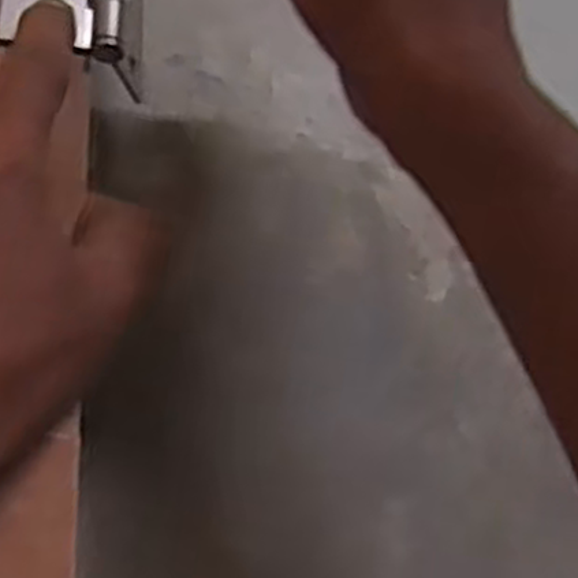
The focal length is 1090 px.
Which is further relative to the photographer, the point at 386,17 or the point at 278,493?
the point at 278,493

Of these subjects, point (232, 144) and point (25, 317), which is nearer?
point (25, 317)

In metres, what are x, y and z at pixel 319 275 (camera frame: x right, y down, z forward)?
(0.011, -0.005, 0.395)

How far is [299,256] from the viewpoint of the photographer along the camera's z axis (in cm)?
39.7

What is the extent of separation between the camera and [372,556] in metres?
0.366

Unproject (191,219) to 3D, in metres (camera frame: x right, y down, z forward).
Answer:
(-0.035, -0.025, 0.393)

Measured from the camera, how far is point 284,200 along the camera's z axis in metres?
0.406

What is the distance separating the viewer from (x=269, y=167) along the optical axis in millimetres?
412

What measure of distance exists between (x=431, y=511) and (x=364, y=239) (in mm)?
100

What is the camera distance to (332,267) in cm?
39.8

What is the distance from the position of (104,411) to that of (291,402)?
0.064m

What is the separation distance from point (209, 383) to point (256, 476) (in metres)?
0.035

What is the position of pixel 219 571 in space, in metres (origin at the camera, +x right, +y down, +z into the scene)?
(-0.023, 0.091, 0.355)

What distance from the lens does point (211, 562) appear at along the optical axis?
1.165 ft

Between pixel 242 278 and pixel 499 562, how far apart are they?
12.9 centimetres

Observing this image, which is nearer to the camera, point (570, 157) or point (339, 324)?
point (570, 157)

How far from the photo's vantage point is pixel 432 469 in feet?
1.243

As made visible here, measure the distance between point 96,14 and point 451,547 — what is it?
21.2 cm

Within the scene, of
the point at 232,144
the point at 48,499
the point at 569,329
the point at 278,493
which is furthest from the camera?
the point at 232,144

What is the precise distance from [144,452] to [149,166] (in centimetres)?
10.7

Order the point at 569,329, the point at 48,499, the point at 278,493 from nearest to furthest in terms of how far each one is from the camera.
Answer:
1. the point at 569,329
2. the point at 48,499
3. the point at 278,493

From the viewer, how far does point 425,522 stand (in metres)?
0.372

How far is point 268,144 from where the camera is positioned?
419 mm
